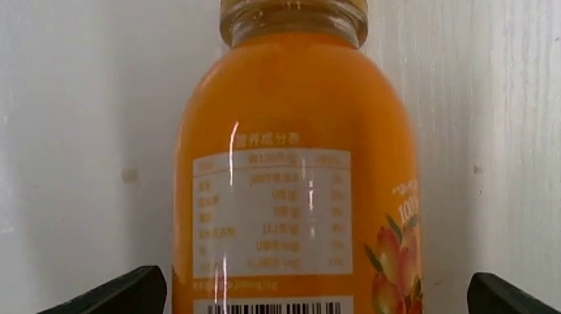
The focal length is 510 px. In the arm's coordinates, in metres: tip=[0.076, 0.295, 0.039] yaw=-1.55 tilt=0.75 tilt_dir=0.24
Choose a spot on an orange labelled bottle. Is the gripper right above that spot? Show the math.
Orange labelled bottle: at (299, 259)
Spot straight below the gripper: (314, 286)
Offset right in the picture ≈ 0.007 m, after correcting for the viewing angle (in raw pixels, the point is left of the landing spot)
Offset up in the picture ≈ 0.018 m
Picture right, in the arm's axes = (cos(yaw), sin(yaw)) = (cos(-1.55), sin(-1.55)) = (0.021, -1.000)
Picture up, in the arm's axes = (-sin(yaw), cos(yaw)) = (1.000, 0.021)
Move = offset right × picture right + offset up × picture up = 0.007 × (0.021, -1.000) + 0.018 × (1.000, 0.021) = (0.018, -0.007) m
Goal = tip + move = (0.076, 0.295) + (0.018, -0.007) = (0.094, 0.288) m
Distance to move = √(0.018² + (-0.007)²) = 0.019 m
Lined up (within 0.02 m)? 0.019 < 0.02, so yes
